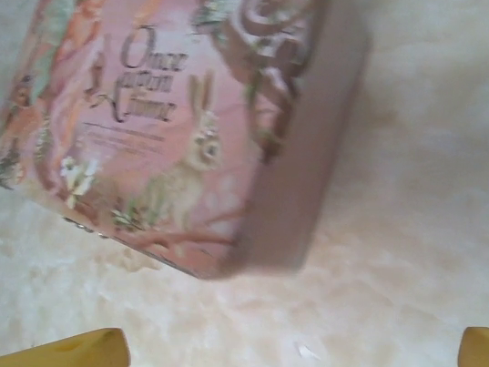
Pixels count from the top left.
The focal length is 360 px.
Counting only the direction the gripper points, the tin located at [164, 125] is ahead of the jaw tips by 12 cm.
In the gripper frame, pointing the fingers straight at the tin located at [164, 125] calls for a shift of 7 cm left and 3 cm up.
